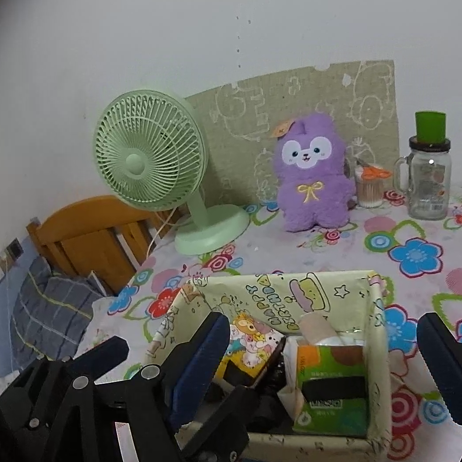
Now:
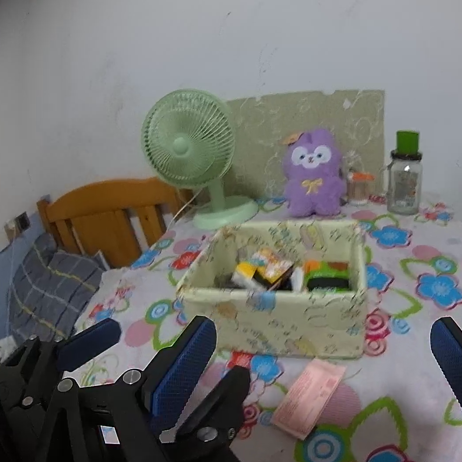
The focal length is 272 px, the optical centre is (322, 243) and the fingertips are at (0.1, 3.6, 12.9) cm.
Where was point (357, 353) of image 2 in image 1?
[376, 461]
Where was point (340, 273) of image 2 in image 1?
[351, 369]
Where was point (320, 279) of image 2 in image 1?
[321, 383]
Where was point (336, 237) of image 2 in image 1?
[343, 295]
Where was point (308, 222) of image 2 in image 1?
[300, 275]
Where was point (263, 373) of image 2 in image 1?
out of view
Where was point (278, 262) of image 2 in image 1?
[261, 336]
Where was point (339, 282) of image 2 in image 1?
[350, 384]
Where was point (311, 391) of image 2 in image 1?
out of view
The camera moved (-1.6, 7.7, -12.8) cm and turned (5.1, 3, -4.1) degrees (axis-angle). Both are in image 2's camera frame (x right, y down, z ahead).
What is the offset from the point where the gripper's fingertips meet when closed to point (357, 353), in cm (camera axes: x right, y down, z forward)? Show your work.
In image 1: (376, 461)
Lens distortion: too large to triangulate
Depth by eye: about 27.3 cm
Right of the camera: about 3.8 cm
Down from the camera: about 11.8 cm
Offset = (right, down, depth) - fingertips = (3.8, 11.8, 27.3) - (0.1, 3.6, 12.9) = (3.7, 8.2, 14.4) cm
If I closed now, would that point be between the fingertips? no
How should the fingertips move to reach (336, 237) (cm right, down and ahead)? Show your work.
In image 1: (343, 295)
Lens distortion: small
Corrected for the turn = (343, 295) rotated by (-5.1, -3, 4.1) degrees = (324, 321)
Shift in y = 321 - 237 = 84 px
Pixels from centre = 321 - 243 = 78 px
Depth = (focal length * move down - pixels from centre * move ahead) / shift = (272 * 7.7 - 78 * (-12.8)) / 84 = (2094.4 - (-998.4)) / 84 = 3092.8 / 84 = 36.8 cm
Right of the camera = (x - centre x) * depth / focal length = (336 - 322) * 36.8 / 272 = 1.9 cm
Down from the camera = (y - centre y) * depth / focal length = (237 - 243) * 36.8 / 272 = -0.8 cm
Offset = (right, down, depth) - fingertips = (1.9, -0.8, 36.8) - (0.1, 3.6, 12.9) = (1.8, -4.4, 23.9) cm
If I closed now, would that point be between the fingertips? no
